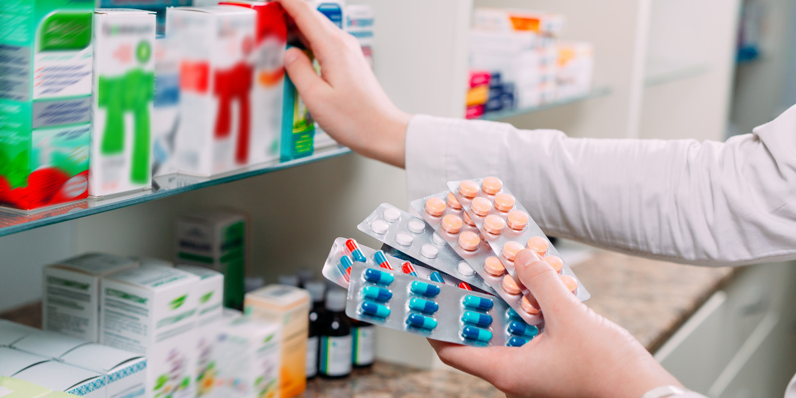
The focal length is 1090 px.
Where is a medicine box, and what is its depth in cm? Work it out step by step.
Position in the image: (122, 101)
Edges: (119, 192), (125, 8)
Span in the image = √((125 − 119)² + (192 − 8)²) = 184 px
Actual span ≈ 13.5 cm
Depth = focal length × actual span / span in the image = 1090 × 13.5 / 184 = 80.0 cm
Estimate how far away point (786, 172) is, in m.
0.898
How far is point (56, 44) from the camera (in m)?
0.749
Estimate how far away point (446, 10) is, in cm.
107.8
